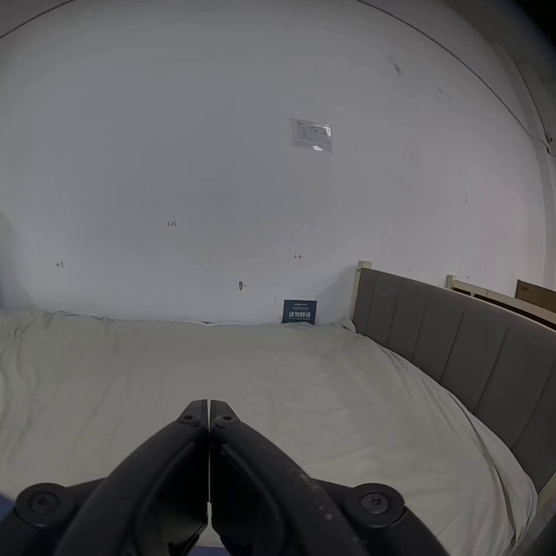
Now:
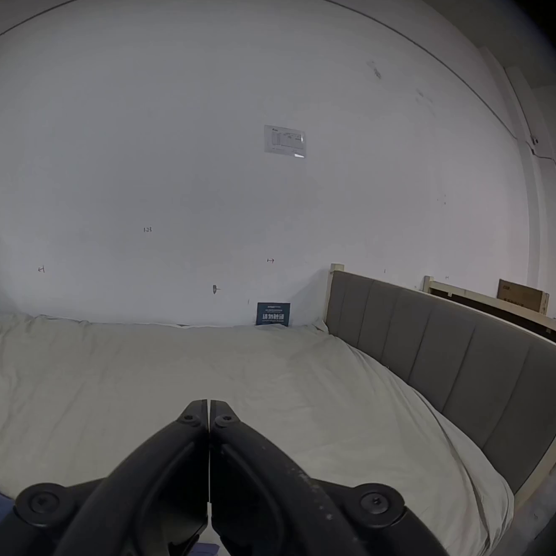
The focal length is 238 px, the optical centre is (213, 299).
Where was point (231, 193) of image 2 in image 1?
[258, 187]
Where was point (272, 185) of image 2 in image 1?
[299, 180]
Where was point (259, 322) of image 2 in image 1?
[285, 320]
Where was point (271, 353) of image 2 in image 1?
[302, 352]
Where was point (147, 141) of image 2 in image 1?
[170, 133]
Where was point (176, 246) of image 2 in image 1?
[202, 241]
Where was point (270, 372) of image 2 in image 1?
[304, 372]
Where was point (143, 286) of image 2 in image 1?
[167, 282]
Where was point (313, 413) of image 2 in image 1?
[351, 414]
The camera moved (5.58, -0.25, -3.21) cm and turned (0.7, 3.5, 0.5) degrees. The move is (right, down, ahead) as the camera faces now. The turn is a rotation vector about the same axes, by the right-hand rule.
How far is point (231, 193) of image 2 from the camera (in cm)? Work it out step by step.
Match in image 1: (258, 187)
Lens distortion: too large to triangulate
Estimated depth ≈ 107.8 cm
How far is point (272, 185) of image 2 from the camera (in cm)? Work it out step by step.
Match in image 1: (299, 180)
Lens distortion: too large to triangulate
Estimated depth ≈ 107.5 cm
